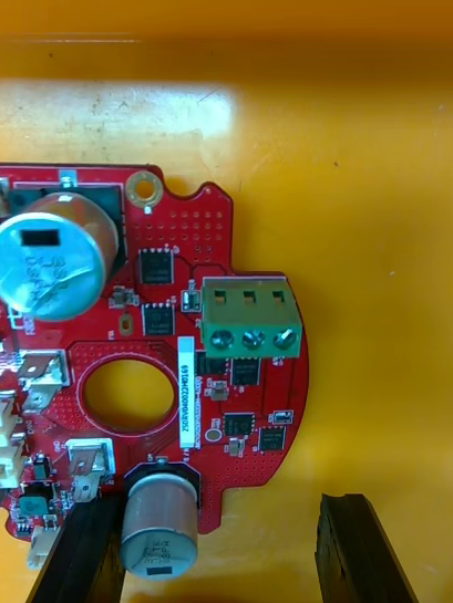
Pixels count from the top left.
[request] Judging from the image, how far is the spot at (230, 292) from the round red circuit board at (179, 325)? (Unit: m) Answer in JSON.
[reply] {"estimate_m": 0.013}
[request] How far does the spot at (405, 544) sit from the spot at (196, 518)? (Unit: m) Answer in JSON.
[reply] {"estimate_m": 0.056}
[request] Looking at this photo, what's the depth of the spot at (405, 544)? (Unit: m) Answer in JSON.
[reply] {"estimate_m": 0.108}
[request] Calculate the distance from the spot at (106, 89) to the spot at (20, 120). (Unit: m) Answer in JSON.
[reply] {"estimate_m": 0.017}
